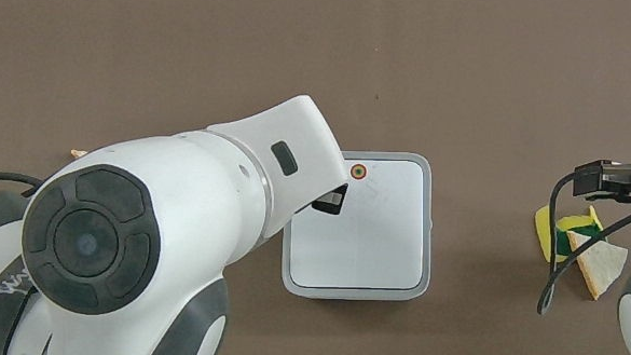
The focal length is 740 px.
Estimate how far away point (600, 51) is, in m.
0.92
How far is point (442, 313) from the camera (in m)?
0.87
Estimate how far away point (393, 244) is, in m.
0.75
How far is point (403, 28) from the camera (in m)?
0.92
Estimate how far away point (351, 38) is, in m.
0.92
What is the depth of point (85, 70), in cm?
89.8
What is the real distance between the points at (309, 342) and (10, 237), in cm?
47.4
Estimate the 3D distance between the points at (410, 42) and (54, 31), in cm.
43.7
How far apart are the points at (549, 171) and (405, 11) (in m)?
0.27
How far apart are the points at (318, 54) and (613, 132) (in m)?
0.37
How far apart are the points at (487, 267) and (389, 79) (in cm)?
25.7
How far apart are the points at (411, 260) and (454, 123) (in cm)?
22.3
